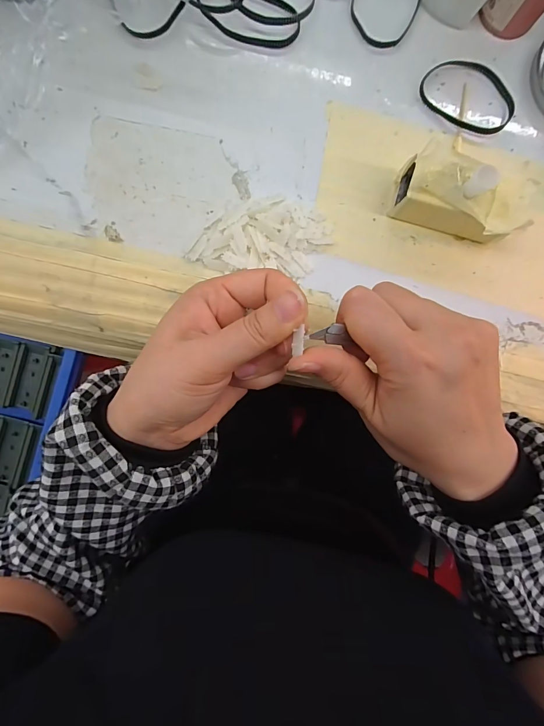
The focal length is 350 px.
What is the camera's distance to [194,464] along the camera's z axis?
0.216 m

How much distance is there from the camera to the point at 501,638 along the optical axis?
0.836ft

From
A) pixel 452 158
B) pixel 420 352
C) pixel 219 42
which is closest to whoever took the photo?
pixel 420 352

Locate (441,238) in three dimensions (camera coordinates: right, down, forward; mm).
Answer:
(126, -92, 259)

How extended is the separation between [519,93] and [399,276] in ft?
0.551

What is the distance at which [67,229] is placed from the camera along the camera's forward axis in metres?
0.244

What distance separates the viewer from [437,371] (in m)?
0.155

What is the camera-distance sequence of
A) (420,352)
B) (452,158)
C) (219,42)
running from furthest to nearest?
(219,42) > (452,158) > (420,352)

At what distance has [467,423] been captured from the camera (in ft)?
0.552

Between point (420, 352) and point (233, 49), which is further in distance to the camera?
point (233, 49)

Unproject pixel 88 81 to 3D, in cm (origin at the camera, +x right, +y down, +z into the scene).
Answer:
(-12.8, -19.6, 24.4)

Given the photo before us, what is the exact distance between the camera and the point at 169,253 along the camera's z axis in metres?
0.247

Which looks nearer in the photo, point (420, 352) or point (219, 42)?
point (420, 352)

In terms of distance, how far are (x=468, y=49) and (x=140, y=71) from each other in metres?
0.240

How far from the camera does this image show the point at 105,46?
24.2cm

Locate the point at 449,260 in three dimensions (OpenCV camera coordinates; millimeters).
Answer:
(133, -77, 261)

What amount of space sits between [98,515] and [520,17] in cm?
44.3

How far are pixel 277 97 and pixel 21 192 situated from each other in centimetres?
19.3

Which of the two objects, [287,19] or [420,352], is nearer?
[420,352]

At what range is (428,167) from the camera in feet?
0.721

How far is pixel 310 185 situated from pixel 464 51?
153 mm

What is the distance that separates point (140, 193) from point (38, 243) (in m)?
0.077

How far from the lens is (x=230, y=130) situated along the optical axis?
250 millimetres
